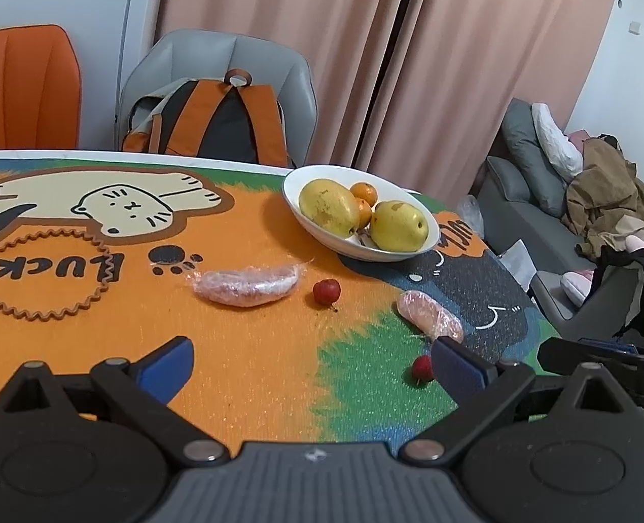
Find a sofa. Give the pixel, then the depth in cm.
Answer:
[546, 216], 180.2 cm

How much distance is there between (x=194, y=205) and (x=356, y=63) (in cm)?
131.8

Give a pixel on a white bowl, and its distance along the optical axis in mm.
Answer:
(358, 253), 397 mm

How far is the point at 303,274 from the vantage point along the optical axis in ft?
1.245

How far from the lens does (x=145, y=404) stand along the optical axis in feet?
0.237

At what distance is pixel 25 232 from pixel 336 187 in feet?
1.138

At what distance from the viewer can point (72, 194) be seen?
0.375m

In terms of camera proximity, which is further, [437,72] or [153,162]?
[437,72]

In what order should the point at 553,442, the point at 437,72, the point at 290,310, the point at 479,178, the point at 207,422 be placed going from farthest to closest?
the point at 479,178 → the point at 437,72 → the point at 290,310 → the point at 207,422 → the point at 553,442

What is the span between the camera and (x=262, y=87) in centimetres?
77.5

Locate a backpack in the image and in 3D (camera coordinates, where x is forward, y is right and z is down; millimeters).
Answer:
(216, 120), at (726, -219, -292)

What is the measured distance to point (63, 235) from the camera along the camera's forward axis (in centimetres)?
32.0

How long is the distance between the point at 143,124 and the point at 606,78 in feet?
8.972

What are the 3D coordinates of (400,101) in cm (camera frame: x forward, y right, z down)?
(160.6, 36.8, -73.8)

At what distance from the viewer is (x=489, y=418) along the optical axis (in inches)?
2.74

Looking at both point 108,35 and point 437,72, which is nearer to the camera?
point 108,35

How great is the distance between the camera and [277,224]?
444mm

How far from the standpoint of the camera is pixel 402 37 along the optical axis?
1.422 metres

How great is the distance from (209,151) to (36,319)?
0.536 meters

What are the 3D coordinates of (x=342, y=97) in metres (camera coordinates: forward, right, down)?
(1.537, 0.092, -0.717)
